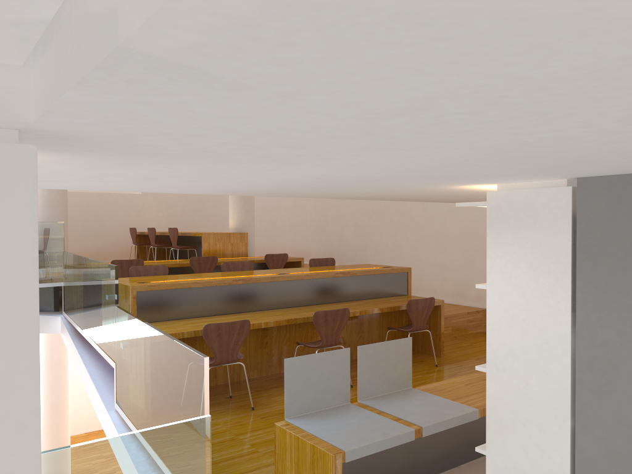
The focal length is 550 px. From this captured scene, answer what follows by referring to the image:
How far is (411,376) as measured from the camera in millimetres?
3541

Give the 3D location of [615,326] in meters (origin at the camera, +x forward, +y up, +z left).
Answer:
(1.75, -0.29, -0.96)

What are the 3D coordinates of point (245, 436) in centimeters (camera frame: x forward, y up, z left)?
(362, -132, 47)

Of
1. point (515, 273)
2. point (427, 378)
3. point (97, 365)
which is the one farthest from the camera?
point (97, 365)

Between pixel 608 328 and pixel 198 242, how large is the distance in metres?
8.82

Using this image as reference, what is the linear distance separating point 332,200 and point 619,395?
809 centimetres

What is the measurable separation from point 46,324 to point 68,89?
23.1 ft

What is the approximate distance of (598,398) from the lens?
1798 millimetres

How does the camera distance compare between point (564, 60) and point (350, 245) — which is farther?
point (350, 245)

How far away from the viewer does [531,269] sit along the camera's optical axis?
1.99m

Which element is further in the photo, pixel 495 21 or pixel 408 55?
pixel 408 55

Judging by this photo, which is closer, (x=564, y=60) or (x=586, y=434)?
(x=564, y=60)

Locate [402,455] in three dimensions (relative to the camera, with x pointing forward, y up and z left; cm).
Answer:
(346, -138, -55)

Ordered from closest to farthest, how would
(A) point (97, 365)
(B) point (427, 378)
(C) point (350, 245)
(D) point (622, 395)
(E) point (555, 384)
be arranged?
(D) point (622, 395), (E) point (555, 384), (B) point (427, 378), (A) point (97, 365), (C) point (350, 245)

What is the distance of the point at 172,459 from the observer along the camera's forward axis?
2490mm

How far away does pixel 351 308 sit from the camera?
5.23 metres

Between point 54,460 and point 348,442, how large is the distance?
129 centimetres

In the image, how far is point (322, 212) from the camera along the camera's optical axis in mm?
9966

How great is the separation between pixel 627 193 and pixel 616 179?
6 cm

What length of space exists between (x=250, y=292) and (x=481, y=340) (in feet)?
10.4

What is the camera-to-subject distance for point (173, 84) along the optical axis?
622 mm

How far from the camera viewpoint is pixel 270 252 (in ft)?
37.6

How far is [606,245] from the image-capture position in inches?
69.7
